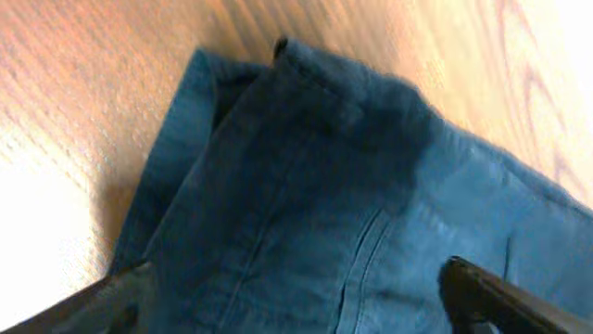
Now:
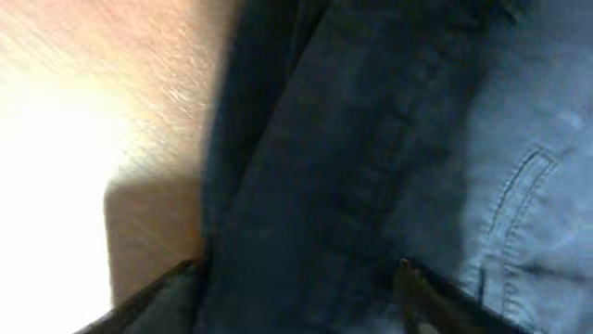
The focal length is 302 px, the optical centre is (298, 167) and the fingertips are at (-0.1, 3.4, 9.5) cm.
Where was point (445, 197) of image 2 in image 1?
[313, 232]
